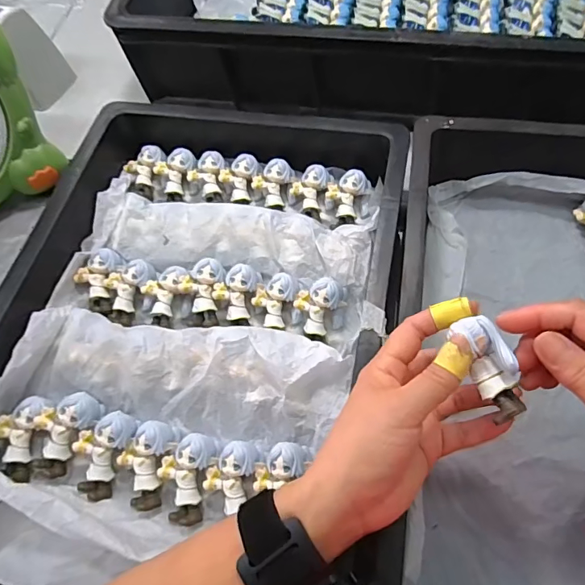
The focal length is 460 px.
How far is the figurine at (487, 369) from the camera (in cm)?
26.2
